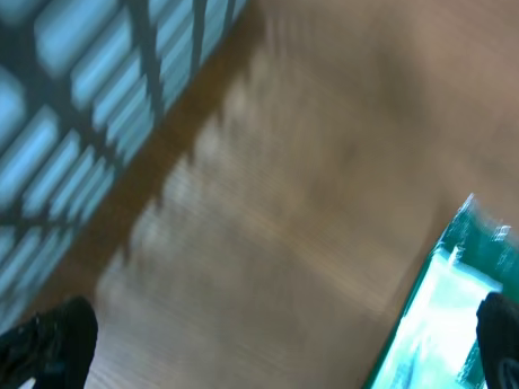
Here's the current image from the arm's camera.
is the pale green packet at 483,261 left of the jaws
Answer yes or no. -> no
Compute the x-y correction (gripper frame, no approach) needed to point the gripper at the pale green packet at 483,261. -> Shift 142 mm right and 91 mm down.
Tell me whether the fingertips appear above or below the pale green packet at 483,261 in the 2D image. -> The fingertips appear below the pale green packet at 483,261 in the 2D image.
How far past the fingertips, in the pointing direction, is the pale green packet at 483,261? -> Still 142 mm.
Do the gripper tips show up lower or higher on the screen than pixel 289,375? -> In the photo, the gripper tips appear higher than pixel 289,375.
